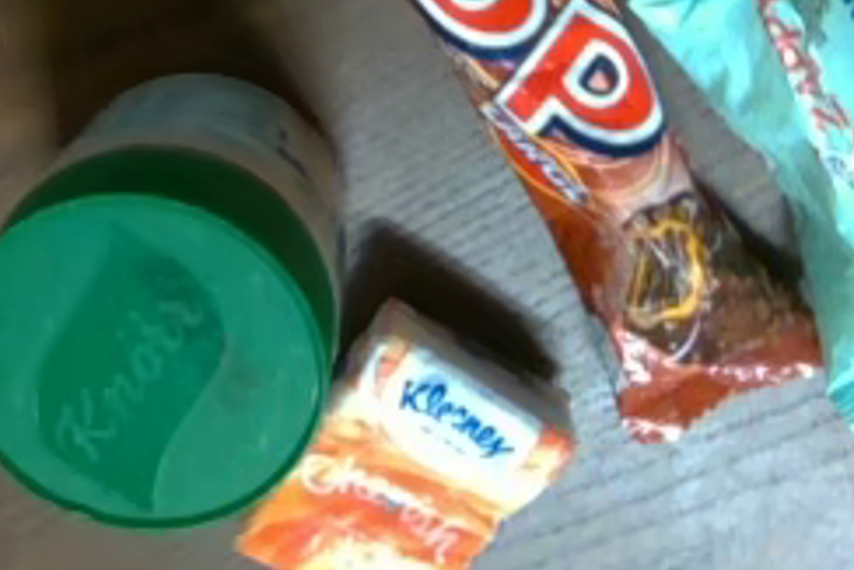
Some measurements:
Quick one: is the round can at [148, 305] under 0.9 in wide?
no
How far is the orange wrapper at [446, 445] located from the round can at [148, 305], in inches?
3.6 in
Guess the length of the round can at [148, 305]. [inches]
3.7 in
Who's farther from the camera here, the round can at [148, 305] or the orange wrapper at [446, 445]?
the orange wrapper
